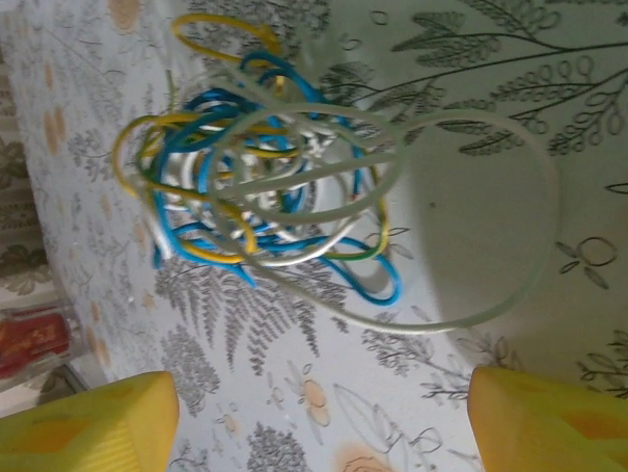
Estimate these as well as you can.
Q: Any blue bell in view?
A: Nope
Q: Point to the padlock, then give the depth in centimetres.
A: I can't spot any padlock.
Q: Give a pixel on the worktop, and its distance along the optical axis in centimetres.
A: (x=461, y=226), 9.3 centimeters
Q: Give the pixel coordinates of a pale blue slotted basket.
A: I don't see the pale blue slotted basket anywhere in the frame.
